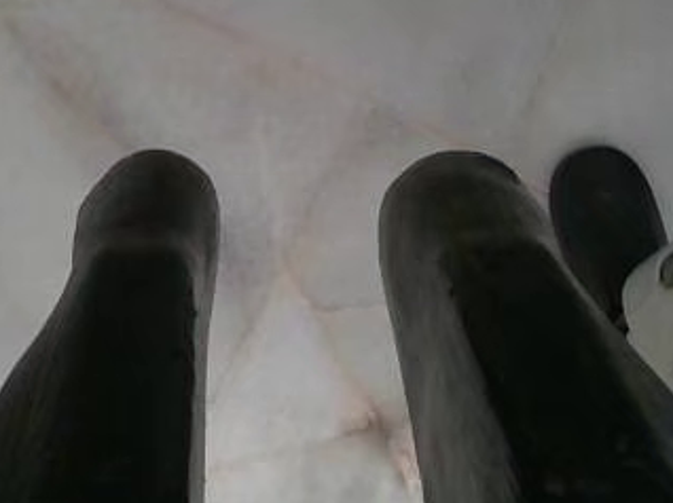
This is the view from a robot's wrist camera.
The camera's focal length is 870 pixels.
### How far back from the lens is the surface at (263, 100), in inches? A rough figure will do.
25

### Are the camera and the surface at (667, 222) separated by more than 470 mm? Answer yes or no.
yes

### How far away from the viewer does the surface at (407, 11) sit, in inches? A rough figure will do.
24

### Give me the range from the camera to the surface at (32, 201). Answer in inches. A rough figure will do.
26

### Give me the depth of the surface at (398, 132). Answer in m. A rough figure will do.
0.62

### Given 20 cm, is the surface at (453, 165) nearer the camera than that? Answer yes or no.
yes

